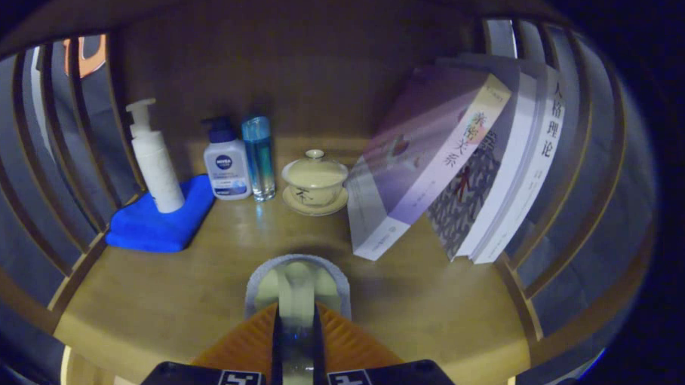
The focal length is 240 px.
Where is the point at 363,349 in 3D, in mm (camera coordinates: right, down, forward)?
(13, 79, 86)

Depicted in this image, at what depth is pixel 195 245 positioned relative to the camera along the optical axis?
243mm

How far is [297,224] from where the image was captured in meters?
0.298

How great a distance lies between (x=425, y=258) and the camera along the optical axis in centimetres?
25.9

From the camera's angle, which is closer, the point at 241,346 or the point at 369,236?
the point at 241,346

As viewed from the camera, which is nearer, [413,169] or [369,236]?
[413,169]

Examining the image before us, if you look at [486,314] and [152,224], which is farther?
[152,224]

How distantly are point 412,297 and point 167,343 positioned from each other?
0.236m

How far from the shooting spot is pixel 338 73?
274 mm

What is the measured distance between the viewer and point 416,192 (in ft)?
0.671

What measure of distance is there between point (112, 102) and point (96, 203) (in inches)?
7.01

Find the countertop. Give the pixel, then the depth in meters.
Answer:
(163,297), 0.171 meters

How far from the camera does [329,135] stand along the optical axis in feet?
1.079

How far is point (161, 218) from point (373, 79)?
13.69 inches

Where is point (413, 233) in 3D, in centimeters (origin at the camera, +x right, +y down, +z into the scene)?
(9.1, 5.8, 29.5)

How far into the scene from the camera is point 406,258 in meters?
0.259

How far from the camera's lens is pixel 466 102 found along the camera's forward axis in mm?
163

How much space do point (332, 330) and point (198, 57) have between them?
36.2 centimetres
